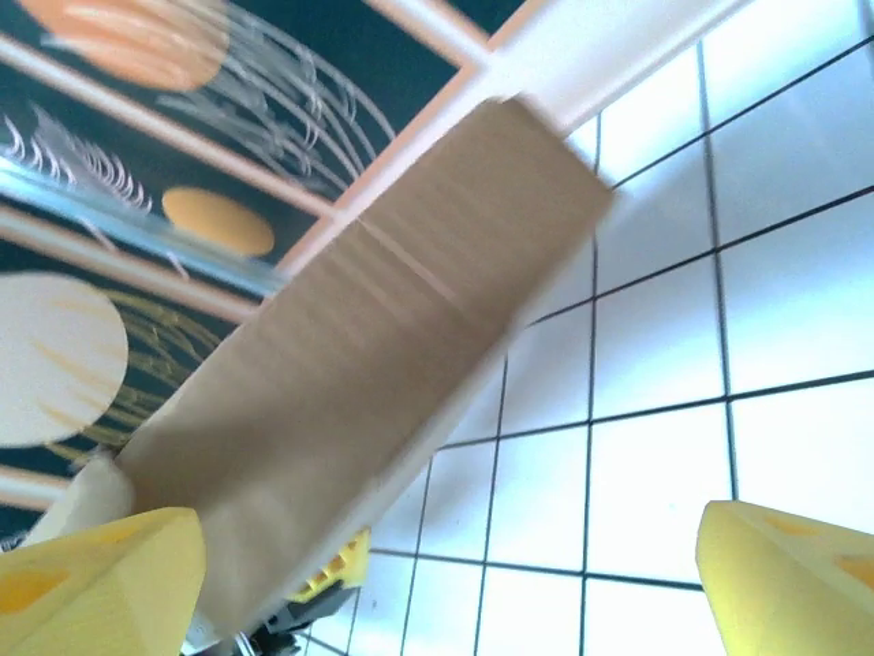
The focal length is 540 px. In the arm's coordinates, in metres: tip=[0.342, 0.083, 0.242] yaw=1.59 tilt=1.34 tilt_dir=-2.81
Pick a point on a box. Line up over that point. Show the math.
Box: at (383, 354)
Going straight down, the gripper lands: right of the image
Gap right in the image ≈ -0.024 m
Gap up in the image ≈ 0.055 m
Image right, in the arm's axes = (cos(yaw), sin(yaw)) = (cos(1.59), sin(1.59)) = (-0.019, 1.000)
Image up, in the arm's axes = (-sin(yaw), cos(yaw)) = (-1.000, -0.019)
Move = gap right × image right + gap up × image up = -0.024 × (-0.019, 1.000) + 0.055 × (-1.000, -0.019) = (-0.055, -0.025) m
Target = tip + move = (0.342, 0.083) + (-0.055, -0.025) = (0.287, 0.058) m
Distance to move = √((-0.055)² + (-0.025)²) = 0.060 m
Lined up to begin with (within 0.02 m)? 0.060 ≥ 0.02, so no
